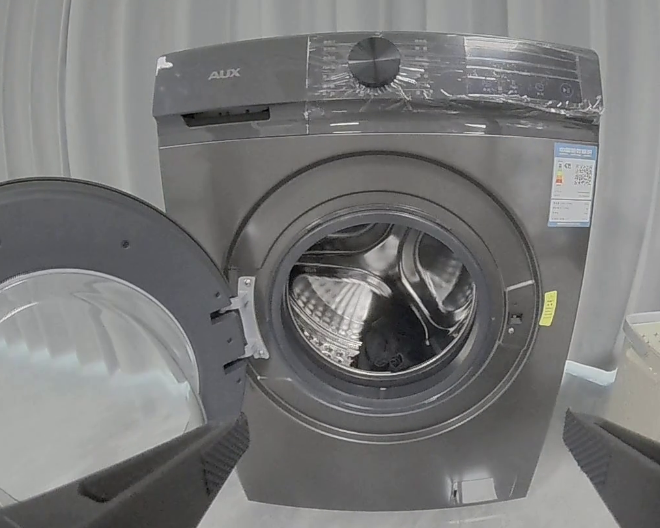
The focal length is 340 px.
From the viewpoint of this photo, the surface at [402, 261] is seventy-three centimetres away.
The distance from the camera to the surface at [158, 47] is seventy-six centimetres.
Comparing the surface at [233, 496] with the surface at [226, 278], the nearer to the camera is the surface at [226, 278].
Seen from the camera, the surface at [621, 125] lies at a depth of sixty-six centimetres.
The surface at [208, 191] lies at roughly forty-four centimetres from the camera.
The camera's distance to the surface at [223, 362] comes out to forty-five centimetres.
The surface at [621, 125] lies at a distance from the surface at [402, 261] of about seventy-three centimetres.
